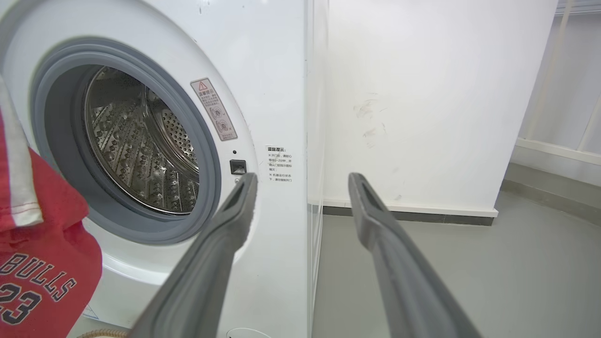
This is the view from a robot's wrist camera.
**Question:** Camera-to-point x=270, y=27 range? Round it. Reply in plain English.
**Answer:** In this image, the depth of point x=270, y=27 is roughly 23 cm.

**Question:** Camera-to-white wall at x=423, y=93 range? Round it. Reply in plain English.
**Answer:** In this image, the depth of the white wall at x=423, y=93 is roughly 78 cm.

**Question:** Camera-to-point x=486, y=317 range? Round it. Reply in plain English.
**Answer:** In this image, the depth of point x=486, y=317 is roughly 59 cm.

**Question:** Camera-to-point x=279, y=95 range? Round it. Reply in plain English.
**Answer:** In this image, the depth of point x=279, y=95 is roughly 26 cm.

